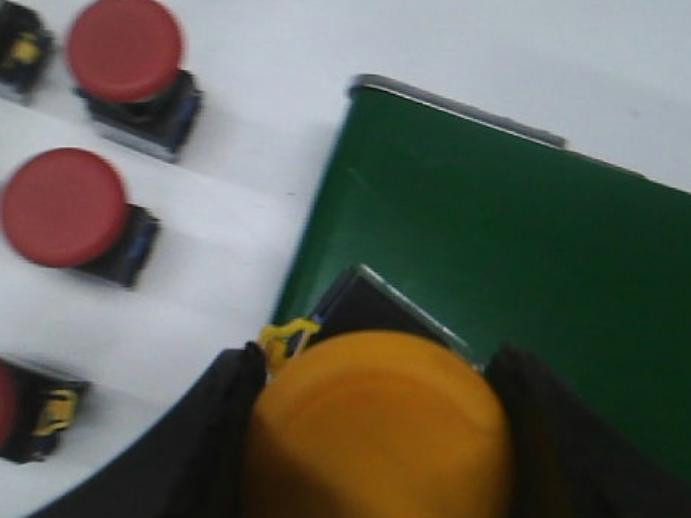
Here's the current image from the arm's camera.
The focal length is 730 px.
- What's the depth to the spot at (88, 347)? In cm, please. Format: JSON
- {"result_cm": 29.8}
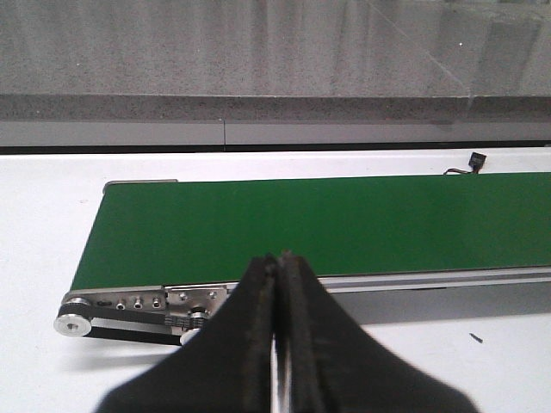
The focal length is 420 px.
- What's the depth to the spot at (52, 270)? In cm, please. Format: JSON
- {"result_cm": 45.3}
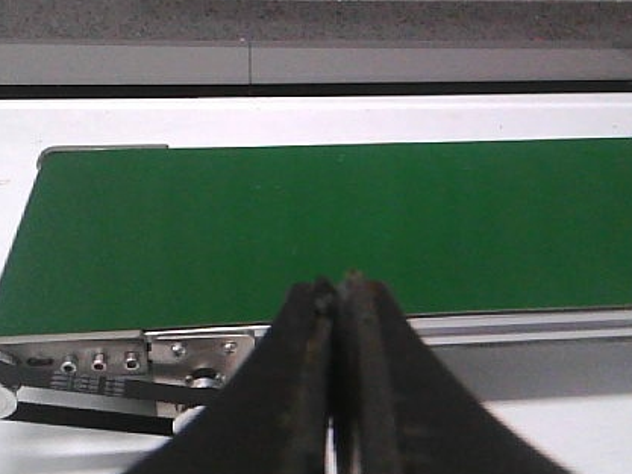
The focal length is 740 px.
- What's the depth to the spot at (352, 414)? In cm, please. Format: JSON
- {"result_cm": 9.2}
